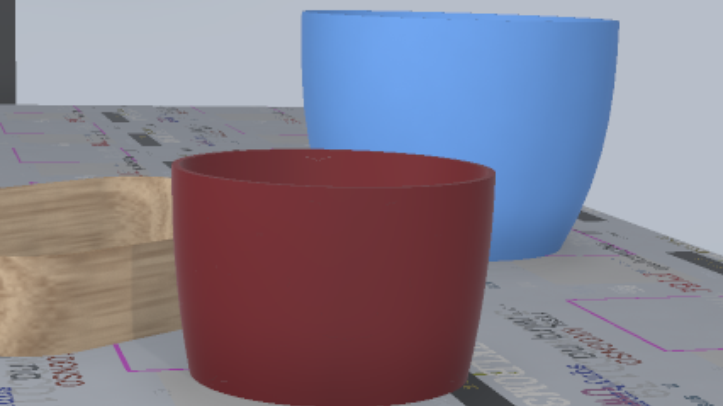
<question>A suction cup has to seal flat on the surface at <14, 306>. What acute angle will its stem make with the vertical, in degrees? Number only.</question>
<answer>90</answer>
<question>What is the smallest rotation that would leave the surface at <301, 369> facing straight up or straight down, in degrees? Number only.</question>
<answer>81</answer>
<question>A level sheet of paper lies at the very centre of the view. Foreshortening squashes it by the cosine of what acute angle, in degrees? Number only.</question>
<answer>82</answer>
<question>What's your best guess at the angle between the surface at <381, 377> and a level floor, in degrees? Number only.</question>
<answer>80</answer>
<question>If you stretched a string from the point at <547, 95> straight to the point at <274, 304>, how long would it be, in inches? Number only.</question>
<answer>16</answer>
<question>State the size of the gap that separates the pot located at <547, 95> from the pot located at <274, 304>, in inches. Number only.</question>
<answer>8</answer>
